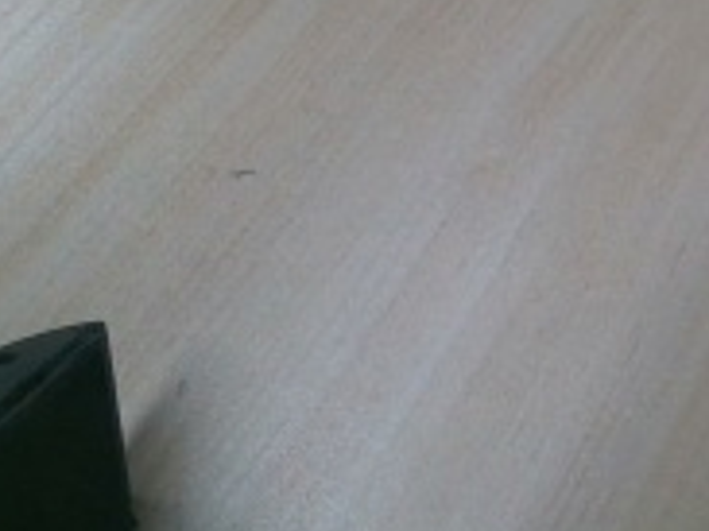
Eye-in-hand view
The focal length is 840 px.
Query: What's the distance from my viewpoint to the spot at pixel 381,25 in centimeters?
Result: Around 13.5 cm.
Query: From where this photo was taken, how far away is the spot at pixel 71,273 in centimeters?
Result: The depth is 11.7 cm.
Query: Measure how far the spot at pixel 451,36 and the spot at pixel 381,25 are from each other. Use centimeters.
Result: Somewhere around 1.1 cm.
Query: In this picture, how far from the camera is the spot at pixel 579,94 in centimeters?
Result: 12.6 cm from the camera.
Query: Give me the depth of the spot at pixel 536,323. Use centimeters.
Result: 10.8 cm.
